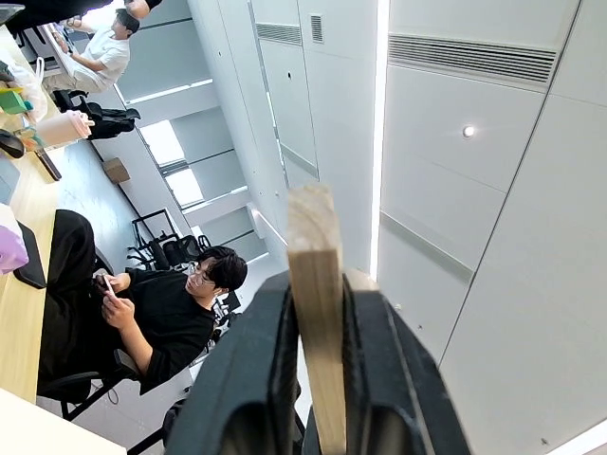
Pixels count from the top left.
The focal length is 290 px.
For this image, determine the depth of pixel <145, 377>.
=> 39.7 in.
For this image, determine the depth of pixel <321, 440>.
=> 4.8 in.
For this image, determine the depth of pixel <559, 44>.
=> 45.1 in.
